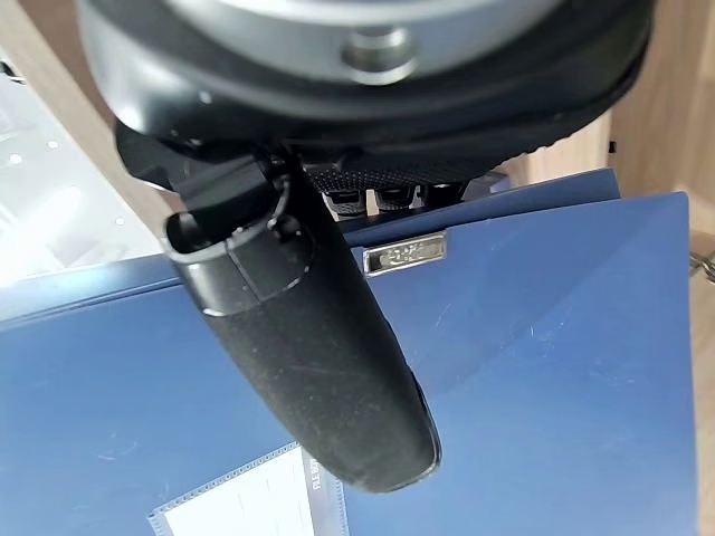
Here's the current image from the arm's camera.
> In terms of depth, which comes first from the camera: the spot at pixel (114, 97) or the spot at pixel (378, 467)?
the spot at pixel (114, 97)
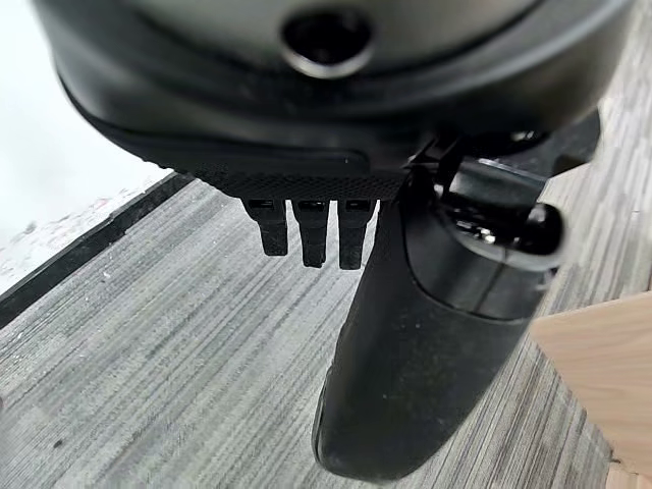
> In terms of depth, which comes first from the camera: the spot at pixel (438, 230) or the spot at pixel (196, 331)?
the spot at pixel (438, 230)
